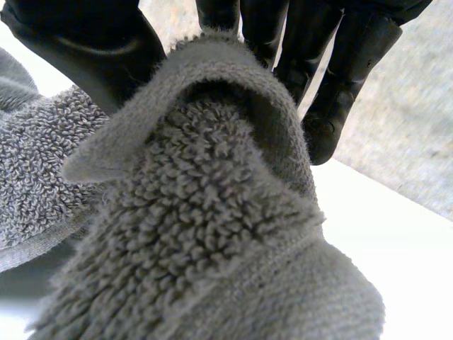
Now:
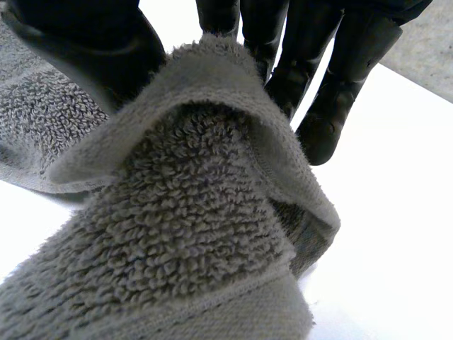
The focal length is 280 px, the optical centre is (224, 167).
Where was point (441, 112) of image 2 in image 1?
[332, 171]
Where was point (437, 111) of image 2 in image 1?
[329, 171]
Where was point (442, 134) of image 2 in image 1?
[334, 191]
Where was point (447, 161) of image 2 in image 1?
[340, 215]
